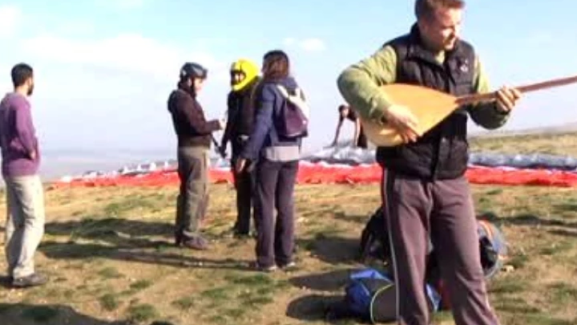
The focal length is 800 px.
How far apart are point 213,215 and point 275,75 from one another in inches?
189

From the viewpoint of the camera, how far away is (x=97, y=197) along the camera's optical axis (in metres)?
17.0

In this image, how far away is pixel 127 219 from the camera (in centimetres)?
1324

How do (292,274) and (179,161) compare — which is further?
(179,161)

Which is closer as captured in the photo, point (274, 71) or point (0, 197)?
point (274, 71)

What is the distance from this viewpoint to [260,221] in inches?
342

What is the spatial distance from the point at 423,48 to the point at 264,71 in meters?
3.70

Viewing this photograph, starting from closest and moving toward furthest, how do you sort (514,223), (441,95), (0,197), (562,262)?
(441,95) < (562,262) < (514,223) < (0,197)

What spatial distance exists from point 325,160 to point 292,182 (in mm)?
9852

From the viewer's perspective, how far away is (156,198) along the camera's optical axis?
1577 cm

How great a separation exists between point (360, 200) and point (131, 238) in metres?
3.66

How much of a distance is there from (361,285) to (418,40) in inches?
103

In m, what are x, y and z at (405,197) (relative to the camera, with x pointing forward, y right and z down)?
(5.21, 0.76, 0.23)

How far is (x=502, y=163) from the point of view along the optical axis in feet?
50.6

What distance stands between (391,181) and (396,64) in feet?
2.50

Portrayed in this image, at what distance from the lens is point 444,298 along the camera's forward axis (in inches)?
276

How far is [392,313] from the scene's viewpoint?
6.70m

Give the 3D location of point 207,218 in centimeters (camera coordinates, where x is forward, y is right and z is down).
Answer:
(1273, -129, 89)

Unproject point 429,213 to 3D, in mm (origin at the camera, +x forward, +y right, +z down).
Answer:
(5296, 942, 336)

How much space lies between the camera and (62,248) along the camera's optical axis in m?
11.2

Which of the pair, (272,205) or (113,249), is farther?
(113,249)

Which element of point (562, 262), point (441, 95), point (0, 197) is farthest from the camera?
point (0, 197)

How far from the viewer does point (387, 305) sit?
6697mm
